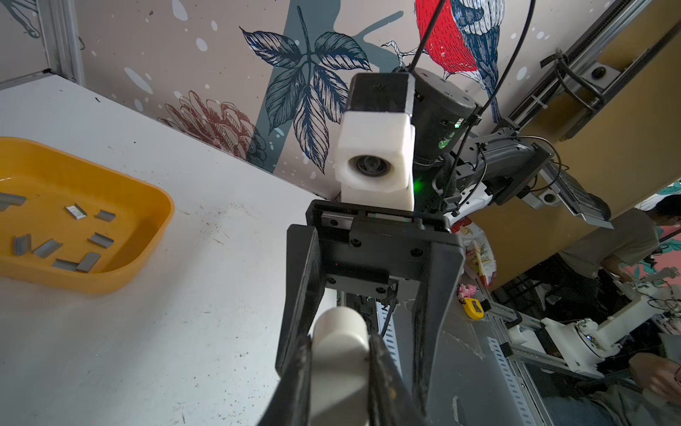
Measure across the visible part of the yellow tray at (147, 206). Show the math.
Actual span ~ 17.7 cm
Edges: (62, 287), (90, 161)
Span in the image = sqrt((90 - 62)**2 + (287 - 161)**2) = 129 px
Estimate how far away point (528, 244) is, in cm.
105.2
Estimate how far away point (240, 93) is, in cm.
58.7
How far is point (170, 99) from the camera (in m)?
0.605
